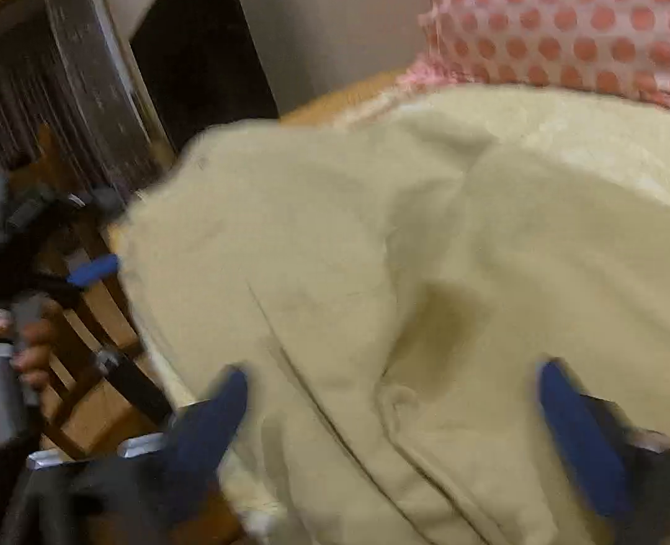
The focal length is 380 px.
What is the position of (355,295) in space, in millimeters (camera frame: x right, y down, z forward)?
(8, 9, 151)

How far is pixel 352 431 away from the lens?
114 mm

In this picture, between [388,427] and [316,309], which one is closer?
[388,427]

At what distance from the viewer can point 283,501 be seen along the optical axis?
0.110 metres

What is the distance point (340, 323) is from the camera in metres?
0.144

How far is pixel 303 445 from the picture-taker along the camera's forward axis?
0.119 metres

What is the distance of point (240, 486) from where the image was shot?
0.401 feet

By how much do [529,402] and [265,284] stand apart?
125 mm

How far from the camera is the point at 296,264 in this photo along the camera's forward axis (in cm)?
18.1

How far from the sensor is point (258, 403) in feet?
0.455

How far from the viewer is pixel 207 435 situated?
85 mm

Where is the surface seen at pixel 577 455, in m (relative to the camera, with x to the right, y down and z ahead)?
(0.059, 0.047, 0.074)

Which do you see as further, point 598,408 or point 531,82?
point 531,82

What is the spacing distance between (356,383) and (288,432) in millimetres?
30

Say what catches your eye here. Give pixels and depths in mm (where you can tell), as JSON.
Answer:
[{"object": "pants", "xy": [459, 303], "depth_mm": 126}, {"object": "wooden chair", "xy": [87, 352]}]

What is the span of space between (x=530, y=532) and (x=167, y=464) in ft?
0.320

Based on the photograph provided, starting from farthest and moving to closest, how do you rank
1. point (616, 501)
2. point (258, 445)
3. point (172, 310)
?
1. point (172, 310)
2. point (258, 445)
3. point (616, 501)
